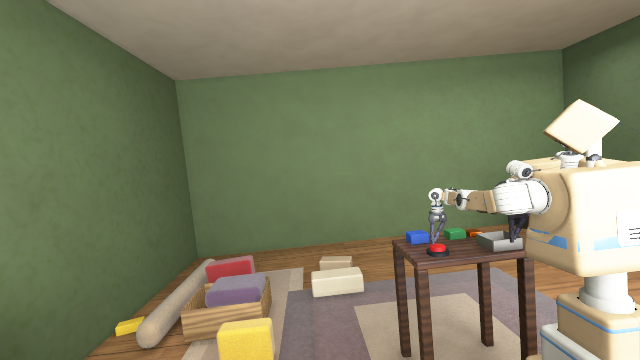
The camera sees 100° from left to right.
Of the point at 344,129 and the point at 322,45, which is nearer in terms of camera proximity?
the point at 322,45

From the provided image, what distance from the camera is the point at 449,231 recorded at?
160.7 cm

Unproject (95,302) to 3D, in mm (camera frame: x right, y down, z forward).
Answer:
(-1824, 995, 2207)

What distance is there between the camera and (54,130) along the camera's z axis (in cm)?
199.5

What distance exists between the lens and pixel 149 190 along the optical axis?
3107 millimetres

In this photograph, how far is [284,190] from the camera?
4212 millimetres

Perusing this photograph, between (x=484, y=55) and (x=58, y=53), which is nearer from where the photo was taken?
(x=58, y=53)

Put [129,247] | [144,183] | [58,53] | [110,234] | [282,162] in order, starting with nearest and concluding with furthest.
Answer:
[58,53] < [110,234] < [129,247] < [144,183] < [282,162]

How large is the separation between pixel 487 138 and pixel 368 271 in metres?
2.97

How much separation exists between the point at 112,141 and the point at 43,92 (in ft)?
2.29

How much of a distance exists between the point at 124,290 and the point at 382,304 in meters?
2.38

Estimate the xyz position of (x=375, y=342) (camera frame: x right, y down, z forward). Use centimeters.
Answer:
(38.4, 112.4, 187.8)

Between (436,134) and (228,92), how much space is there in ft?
10.71

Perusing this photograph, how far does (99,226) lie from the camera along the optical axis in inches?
91.60

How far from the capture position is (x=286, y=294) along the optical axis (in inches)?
106.60

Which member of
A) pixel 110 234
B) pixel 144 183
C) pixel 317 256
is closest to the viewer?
pixel 110 234

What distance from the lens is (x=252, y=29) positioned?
2.75 metres

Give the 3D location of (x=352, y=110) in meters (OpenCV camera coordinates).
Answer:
(0.500, -1.070, 4.183)

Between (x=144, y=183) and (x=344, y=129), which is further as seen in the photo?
(x=344, y=129)

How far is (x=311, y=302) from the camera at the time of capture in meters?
2.52

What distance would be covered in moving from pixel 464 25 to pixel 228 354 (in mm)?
3910

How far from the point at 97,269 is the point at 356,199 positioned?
3.19 metres

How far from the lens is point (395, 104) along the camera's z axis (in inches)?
165.74
